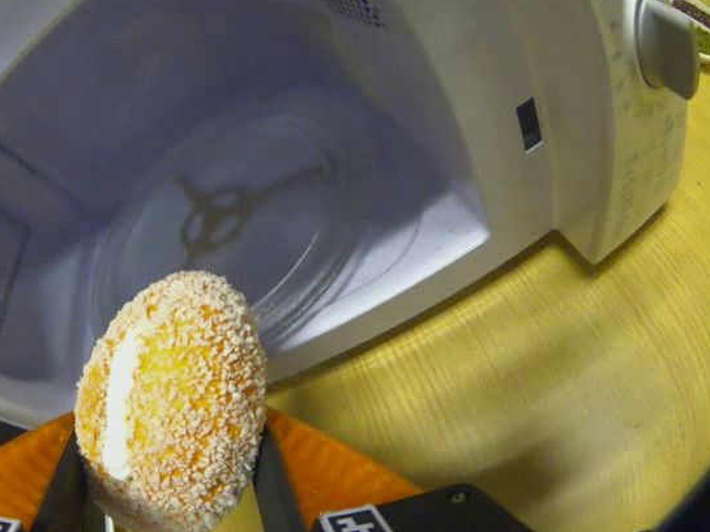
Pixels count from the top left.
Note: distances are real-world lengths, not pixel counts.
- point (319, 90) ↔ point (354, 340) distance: 8 inches
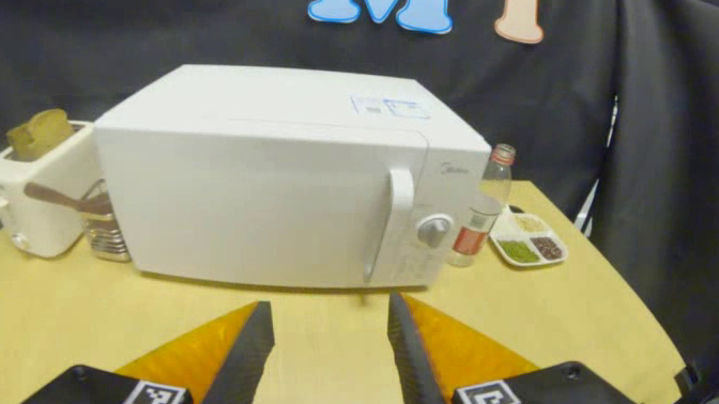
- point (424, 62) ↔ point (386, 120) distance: 22 inches
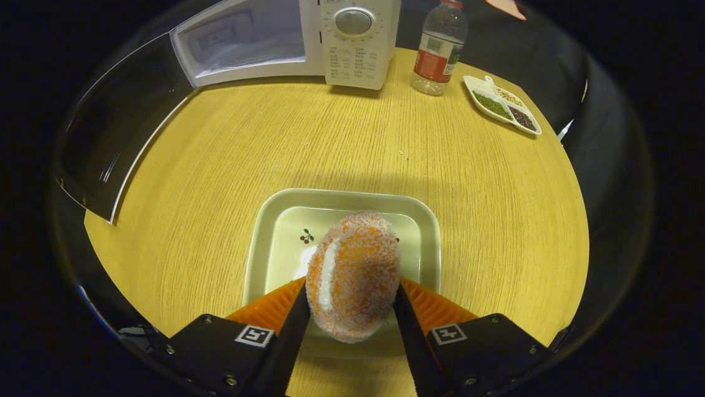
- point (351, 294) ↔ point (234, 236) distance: 5 inches
